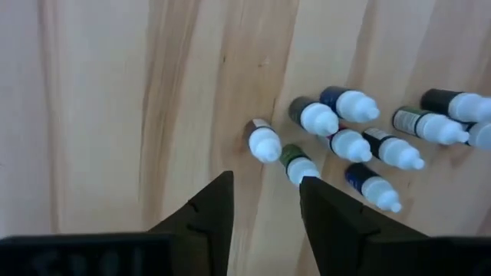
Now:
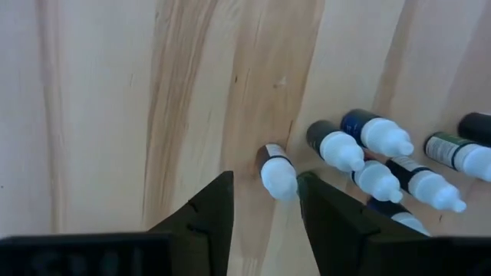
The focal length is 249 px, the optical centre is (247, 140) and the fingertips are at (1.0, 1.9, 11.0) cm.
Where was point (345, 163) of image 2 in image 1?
[323, 129]
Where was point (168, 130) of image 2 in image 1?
[162, 107]
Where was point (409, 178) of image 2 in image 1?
[379, 145]
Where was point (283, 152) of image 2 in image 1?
[268, 125]
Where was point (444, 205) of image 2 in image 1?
[407, 165]
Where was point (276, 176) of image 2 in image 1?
[262, 142]
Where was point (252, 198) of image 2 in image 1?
[242, 170]
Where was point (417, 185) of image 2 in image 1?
[385, 150]
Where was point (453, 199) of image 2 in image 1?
[414, 158]
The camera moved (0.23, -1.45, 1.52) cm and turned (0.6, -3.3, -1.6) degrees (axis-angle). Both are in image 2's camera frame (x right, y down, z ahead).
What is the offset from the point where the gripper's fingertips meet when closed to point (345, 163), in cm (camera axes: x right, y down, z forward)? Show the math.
Same point in image 1: (323, 129)
Lens distortion: small
Without the rotation = (323, 129) rotated by (-0.6, 3.3, 1.6) degrees = (339, 134)
Shift in y = 134 − 163 = -29 px
Pixels from centre = 134 − 140 = -6 px
Depth = (focal length × move down − pixels from centre × move ahead) ÷ shift = (249 × (-1.45) − (-6) × 1.52) ÷ (-29) = (-361.05 − (-9.12)) ÷ (-29) = -351.93 ÷ (-29) = 12.1 cm
Right of the camera = (x − centre x) × depth ÷ focal length = (345 − 247) × 12.1 ÷ 249 = 4.8 cm
Down from the camera = (y − centre y) × depth ÷ focal length = (163 − 140) × 12.1 ÷ 249 = 1.1 cm
From the fingertips = (right, down, depth) − fingertips = (4.8, 1.1, 12.1) − (1.0, 1.9, 11.0) = (3.8, -0.8, 1.1) cm
Between the fingers? maybe
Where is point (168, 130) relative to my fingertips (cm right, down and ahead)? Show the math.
Same point in image 1: (162, 107)
Lens distortion: small
Without the rotation = (162, 107) rotated by (-0.6, 3.3, 1.6) degrees = (179, 108)
Shift in y = 108 − 130 = -22 px
Pixels from centre = 108 − 140 = -32 px
Depth = (focal length × move down − pixels from centre × move ahead) ÷ shift = (249 × (-1.45) − (-32) × 1.52) ÷ (-22) = (-361.05 − (-48.64)) ÷ (-22) = -312.41 ÷ (-22) = 14.2 cm
Right of the camera = (x − centre x) × depth ÷ focal length = (168 − 247) × 14.2 ÷ 249 = -4.5 cm
Down from the camera = (y − centre y) × depth ÷ focal length = (130 − 140) × 14.2 ÷ 249 = -0.6 cm
From the fingertips = (right, down, depth) − fingertips = (-4.5, -0.6, 14.2) − (1.0, 1.9, 11.0) = (-5.5, -2.5, 3.2) cm
Between the fingers? no
